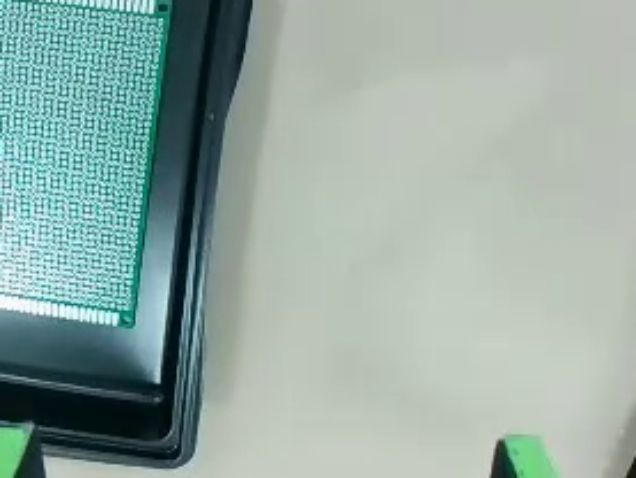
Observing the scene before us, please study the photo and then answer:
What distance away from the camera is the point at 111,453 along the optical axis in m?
0.28

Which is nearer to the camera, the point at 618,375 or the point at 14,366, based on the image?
the point at 14,366

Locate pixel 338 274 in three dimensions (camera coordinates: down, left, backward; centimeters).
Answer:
(1.3, -0.8, -29.7)

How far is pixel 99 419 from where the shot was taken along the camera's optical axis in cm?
28.5

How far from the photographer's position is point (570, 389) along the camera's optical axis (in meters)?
0.32

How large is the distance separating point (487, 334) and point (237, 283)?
9.7 cm

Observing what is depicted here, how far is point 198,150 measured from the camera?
260 mm

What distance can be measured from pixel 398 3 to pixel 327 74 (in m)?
0.04

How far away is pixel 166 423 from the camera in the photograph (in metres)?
0.28

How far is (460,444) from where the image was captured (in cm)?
32.2

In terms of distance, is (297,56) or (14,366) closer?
(297,56)

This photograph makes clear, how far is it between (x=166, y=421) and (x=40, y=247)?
7.8 centimetres

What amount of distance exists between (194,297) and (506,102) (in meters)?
0.13

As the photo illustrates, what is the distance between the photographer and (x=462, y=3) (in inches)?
10.72

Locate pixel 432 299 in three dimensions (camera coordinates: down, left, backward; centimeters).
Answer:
(2.3, -4.3, -30.3)

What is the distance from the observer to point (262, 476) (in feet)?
1.05

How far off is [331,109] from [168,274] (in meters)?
0.08

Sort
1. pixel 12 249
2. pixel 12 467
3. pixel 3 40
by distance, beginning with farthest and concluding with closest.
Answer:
pixel 12 249 → pixel 3 40 → pixel 12 467

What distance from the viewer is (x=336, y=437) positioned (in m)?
0.32

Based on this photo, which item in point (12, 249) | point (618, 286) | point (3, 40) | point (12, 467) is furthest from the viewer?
point (618, 286)

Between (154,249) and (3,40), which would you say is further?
(154,249)

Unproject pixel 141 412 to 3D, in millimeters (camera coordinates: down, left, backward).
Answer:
(64, 64, -293)

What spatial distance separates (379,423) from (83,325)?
0.395 ft
